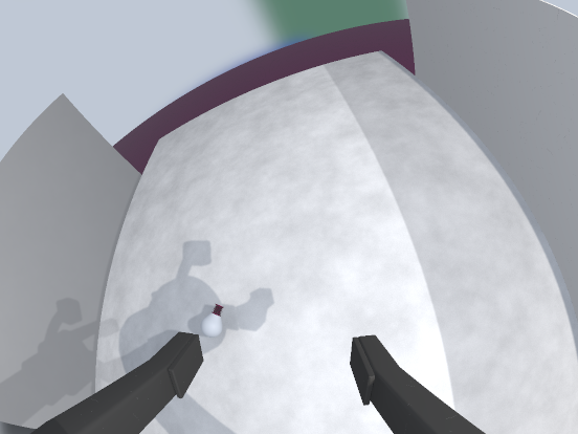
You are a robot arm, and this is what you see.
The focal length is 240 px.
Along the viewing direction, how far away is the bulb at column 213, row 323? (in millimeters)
241 mm.
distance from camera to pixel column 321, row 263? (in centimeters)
26 cm.
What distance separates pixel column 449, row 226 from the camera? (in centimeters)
22 cm.
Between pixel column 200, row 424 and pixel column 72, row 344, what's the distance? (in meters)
0.48 m.
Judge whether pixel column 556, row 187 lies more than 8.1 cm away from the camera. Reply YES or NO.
YES.
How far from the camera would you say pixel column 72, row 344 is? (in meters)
0.37 m.
